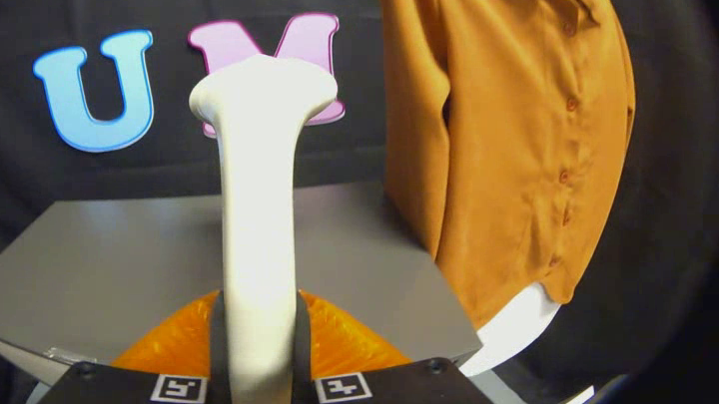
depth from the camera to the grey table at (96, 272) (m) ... 0.263
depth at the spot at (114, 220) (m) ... 0.361
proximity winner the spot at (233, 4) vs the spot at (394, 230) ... spot at (394, 230)
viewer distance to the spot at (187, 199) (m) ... 0.433
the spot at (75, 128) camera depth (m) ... 0.546
